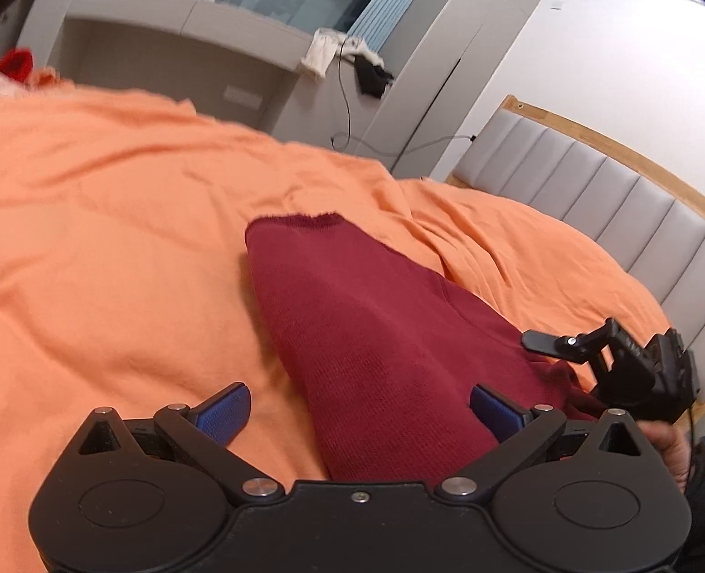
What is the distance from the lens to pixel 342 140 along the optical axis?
173.4 centimetres

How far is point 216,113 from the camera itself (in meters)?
1.84

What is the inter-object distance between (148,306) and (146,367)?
0.122ft

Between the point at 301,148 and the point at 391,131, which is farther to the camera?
the point at 391,131

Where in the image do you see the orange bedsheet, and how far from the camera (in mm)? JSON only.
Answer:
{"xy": [130, 222], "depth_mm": 196}

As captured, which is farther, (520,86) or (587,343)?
(520,86)

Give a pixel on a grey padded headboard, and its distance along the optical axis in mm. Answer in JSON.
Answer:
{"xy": [606, 195], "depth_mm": 934}

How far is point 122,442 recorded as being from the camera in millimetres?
64

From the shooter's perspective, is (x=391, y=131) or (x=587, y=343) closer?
(x=587, y=343)

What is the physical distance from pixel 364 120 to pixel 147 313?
6.000 ft

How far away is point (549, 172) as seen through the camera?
1131 millimetres

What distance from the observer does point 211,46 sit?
1.56 metres

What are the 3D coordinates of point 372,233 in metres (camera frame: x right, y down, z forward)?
(0.024, -0.065, 0.406)

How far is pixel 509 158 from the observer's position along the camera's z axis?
1.29 m

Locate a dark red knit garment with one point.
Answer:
(357, 322)

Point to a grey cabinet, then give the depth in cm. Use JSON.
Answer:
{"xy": [243, 39], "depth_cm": 124.2}

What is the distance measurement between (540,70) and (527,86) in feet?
0.47

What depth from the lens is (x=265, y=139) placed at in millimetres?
550

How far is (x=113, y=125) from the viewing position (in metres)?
0.32

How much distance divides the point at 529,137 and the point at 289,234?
56.50 inches

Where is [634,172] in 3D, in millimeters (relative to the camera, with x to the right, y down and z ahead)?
(1012, -440, 856)
